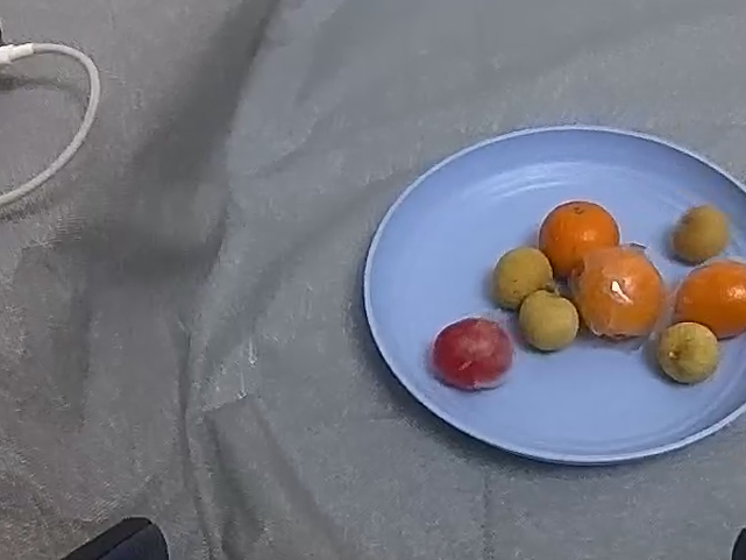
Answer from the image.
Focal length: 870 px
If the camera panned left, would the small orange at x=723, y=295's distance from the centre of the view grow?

yes

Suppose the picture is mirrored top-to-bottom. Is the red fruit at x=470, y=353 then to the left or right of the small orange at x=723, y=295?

left

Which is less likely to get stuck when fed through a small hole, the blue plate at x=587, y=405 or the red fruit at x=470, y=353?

the red fruit

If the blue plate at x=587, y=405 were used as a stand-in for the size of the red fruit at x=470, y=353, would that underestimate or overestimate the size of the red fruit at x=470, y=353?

overestimate

